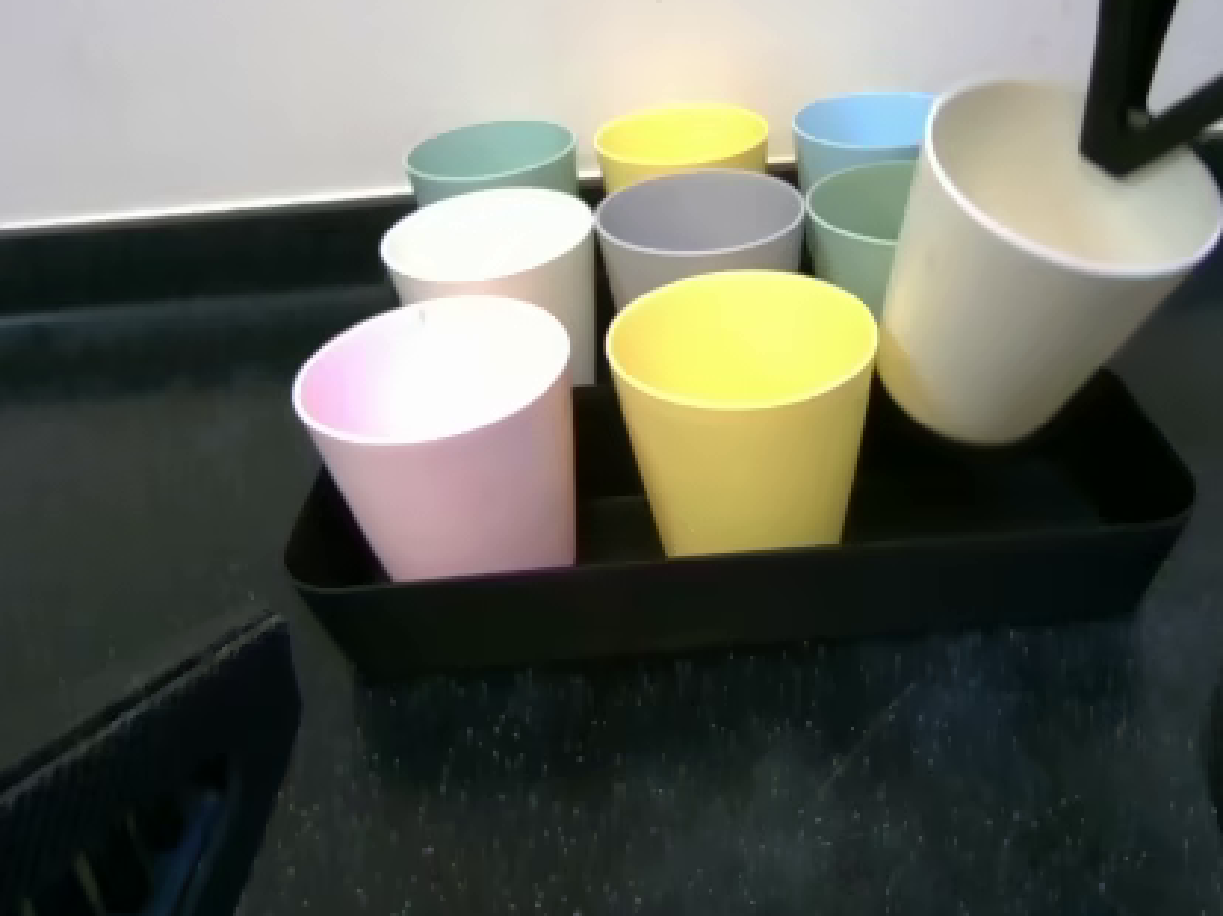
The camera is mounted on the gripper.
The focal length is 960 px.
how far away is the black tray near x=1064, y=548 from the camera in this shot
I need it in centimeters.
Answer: about 26.9 cm
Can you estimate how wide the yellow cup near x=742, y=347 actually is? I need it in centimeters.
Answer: about 6.5 cm
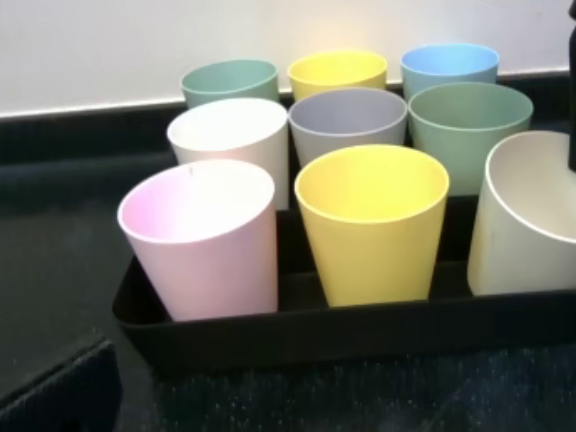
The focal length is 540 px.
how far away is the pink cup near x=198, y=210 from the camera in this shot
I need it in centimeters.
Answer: about 30.0 cm
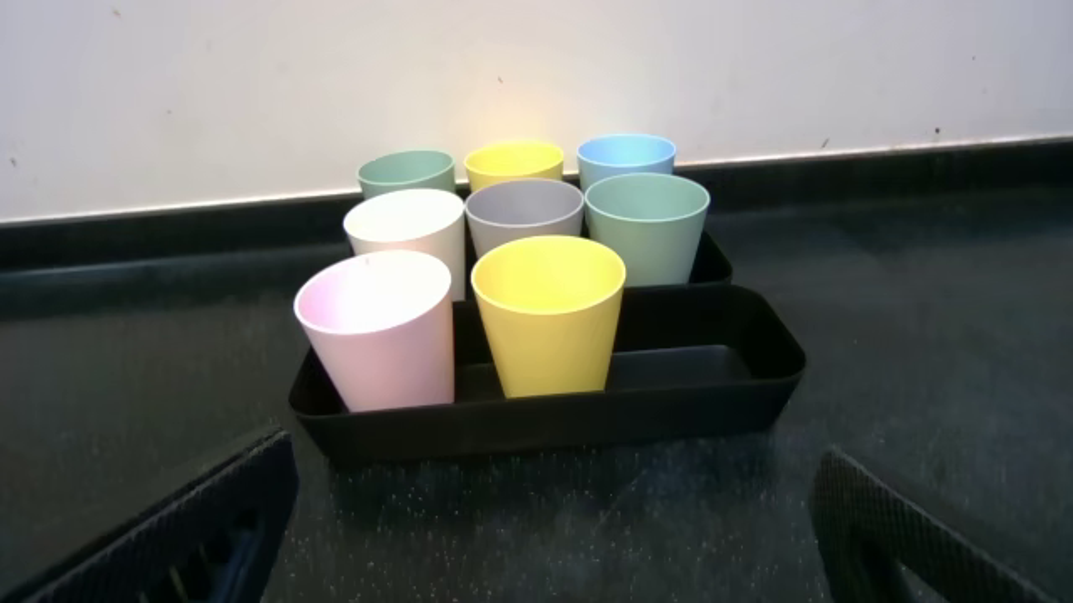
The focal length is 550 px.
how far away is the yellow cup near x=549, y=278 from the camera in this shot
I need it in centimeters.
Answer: about 31.2 cm
